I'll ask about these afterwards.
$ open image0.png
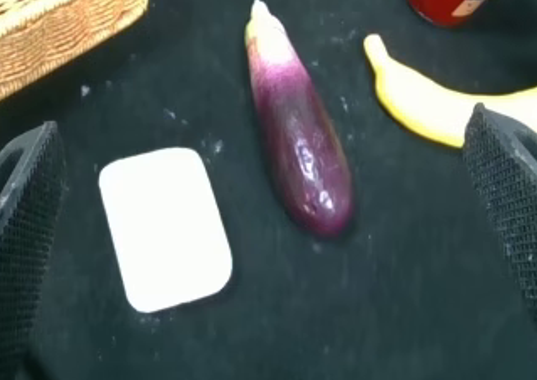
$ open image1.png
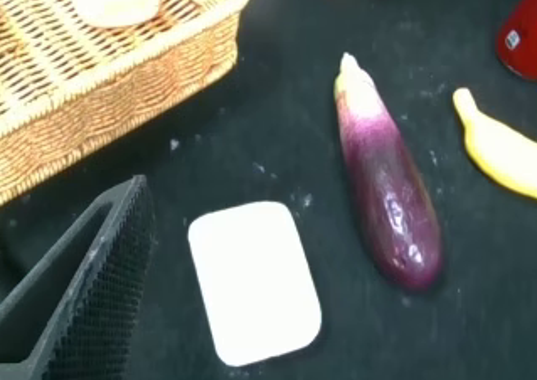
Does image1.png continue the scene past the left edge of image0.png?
yes
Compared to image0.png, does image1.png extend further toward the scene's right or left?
left
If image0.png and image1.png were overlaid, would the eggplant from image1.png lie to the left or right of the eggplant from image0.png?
right
